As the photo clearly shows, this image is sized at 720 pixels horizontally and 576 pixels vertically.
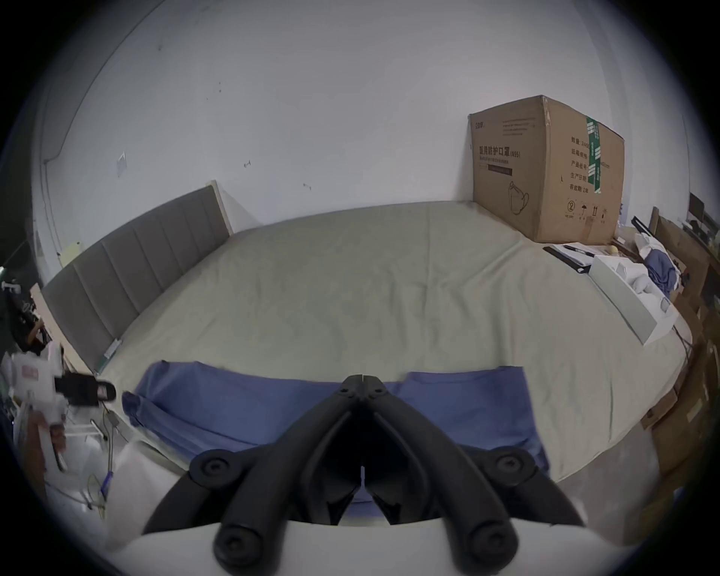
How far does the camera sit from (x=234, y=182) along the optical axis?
105.6 cm

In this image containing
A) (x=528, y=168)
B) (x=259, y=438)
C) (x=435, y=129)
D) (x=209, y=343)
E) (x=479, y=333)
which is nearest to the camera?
(x=259, y=438)

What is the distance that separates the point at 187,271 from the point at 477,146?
156.6 centimetres

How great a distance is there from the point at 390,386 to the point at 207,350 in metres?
0.371

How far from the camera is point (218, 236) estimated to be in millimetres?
1072

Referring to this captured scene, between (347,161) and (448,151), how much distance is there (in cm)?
54.2

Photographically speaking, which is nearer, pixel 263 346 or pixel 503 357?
pixel 503 357

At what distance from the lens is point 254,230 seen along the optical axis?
45.23 inches

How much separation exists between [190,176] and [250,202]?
0.535m

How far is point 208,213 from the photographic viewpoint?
0.992m

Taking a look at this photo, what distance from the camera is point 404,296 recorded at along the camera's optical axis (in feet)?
1.368

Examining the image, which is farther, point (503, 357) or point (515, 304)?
point (515, 304)

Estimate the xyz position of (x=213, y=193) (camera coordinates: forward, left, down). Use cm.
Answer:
(102.8, 89.4, -58.3)

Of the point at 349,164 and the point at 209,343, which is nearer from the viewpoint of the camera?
the point at 209,343

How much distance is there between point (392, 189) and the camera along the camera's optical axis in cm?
106.8

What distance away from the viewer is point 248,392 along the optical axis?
0.262 m

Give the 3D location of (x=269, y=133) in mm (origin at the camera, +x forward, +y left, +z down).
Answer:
(900, 494, -848)

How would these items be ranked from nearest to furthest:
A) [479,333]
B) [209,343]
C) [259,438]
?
[259,438] → [479,333] → [209,343]

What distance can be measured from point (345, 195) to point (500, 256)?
874 mm

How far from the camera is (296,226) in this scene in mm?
985

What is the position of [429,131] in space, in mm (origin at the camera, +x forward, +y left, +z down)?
(874, -360, -809)

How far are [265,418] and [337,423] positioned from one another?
0.753ft

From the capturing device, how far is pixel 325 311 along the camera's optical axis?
0.412 meters
